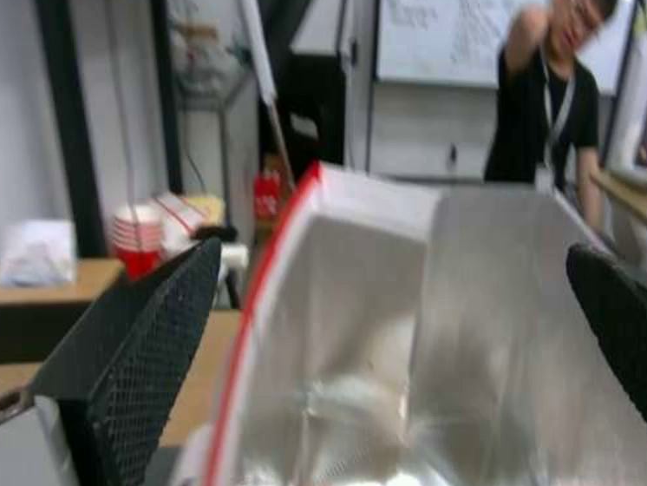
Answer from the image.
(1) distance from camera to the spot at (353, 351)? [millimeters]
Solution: 377 mm
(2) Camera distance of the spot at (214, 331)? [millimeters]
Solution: 695 mm
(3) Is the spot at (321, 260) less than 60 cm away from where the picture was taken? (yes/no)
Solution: yes
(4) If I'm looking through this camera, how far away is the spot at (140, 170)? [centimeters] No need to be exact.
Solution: 113 cm
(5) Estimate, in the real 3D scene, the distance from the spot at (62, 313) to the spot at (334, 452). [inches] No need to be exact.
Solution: 18 in
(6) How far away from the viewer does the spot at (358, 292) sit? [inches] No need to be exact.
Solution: 14 in
